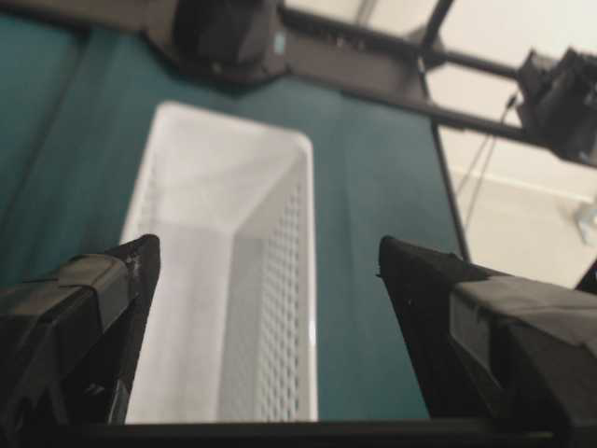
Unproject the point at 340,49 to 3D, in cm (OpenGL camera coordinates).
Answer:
(7.6, 24.5, -85.3)

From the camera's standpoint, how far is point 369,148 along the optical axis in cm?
73.2

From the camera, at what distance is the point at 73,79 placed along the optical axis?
63.6cm

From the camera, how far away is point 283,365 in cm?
41.2

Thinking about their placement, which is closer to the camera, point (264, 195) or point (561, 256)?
point (264, 195)

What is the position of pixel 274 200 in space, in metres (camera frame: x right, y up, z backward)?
(-0.012, 0.018, -0.538)

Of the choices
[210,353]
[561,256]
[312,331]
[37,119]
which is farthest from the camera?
[561,256]

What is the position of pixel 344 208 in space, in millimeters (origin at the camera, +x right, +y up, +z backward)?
(62, 13, -644)

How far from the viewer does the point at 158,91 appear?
66.7cm

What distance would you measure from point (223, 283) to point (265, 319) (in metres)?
0.06

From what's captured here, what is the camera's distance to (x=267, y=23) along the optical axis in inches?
28.73

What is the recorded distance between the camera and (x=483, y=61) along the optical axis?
94.5cm

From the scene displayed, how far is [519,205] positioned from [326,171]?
1504 mm

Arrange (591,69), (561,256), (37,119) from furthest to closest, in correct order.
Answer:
(561,256) → (591,69) → (37,119)

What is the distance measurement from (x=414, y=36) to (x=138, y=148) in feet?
1.66

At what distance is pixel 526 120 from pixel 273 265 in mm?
532

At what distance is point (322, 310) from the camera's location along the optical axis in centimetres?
54.0

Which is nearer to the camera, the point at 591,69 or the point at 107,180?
the point at 107,180

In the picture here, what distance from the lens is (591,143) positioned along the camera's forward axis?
794mm

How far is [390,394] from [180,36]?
469mm

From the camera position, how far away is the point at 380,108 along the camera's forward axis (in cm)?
80.1

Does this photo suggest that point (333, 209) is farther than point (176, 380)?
Yes

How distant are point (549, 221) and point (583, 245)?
5.07 inches
